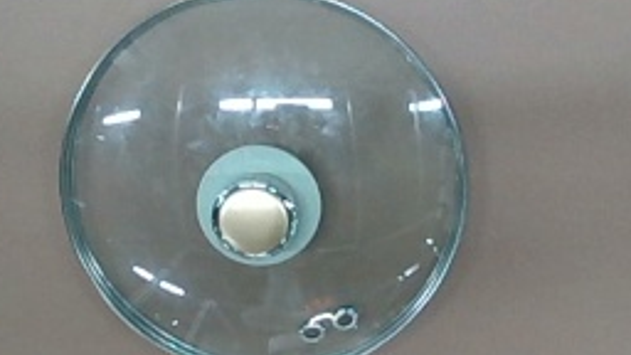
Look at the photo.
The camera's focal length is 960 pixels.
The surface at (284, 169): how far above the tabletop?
33 millimetres
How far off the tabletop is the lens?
546 millimetres
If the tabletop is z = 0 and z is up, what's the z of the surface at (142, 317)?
0 millimetres
